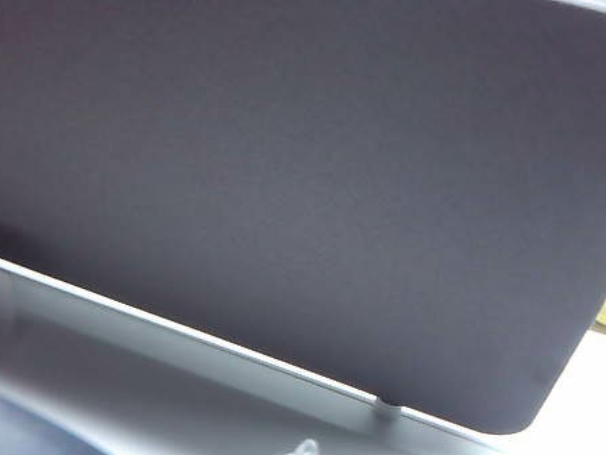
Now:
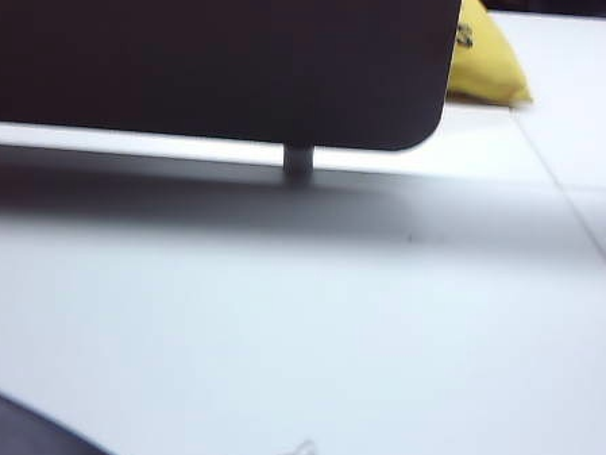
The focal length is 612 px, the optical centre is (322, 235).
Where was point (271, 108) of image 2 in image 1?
[374, 376]
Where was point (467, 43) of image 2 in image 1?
hidden
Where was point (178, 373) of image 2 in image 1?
out of view
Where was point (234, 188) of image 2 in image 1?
[325, 428]
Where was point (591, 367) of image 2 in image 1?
out of view
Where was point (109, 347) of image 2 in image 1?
out of view
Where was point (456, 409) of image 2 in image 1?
out of view
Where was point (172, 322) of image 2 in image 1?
out of view
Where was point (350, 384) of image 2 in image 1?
out of view
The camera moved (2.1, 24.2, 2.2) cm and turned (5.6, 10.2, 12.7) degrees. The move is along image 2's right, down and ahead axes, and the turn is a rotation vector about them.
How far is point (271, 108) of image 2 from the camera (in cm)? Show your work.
Same point in image 1: (374, 376)
Lens distortion: small
With the camera's turn undone = (374, 376) rotated by (-5.6, -10.2, -12.7) degrees = (303, 436)
Disparity in y = 436 - 108 = 328 px
Pixels from centre = 436 - 235 = 201 px
Depth = (focal length × move down - pixels from centre × move ahead) / disparity = (612 × 24.2 - 201 × 2.2) / 328 = (14810.4 - 442.2) / 328 = 14368.2 / 328 = 43.8 cm
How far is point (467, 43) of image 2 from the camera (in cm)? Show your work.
Same point in image 1: hidden, so can't triangulate
Depth ≈ 63.2 cm
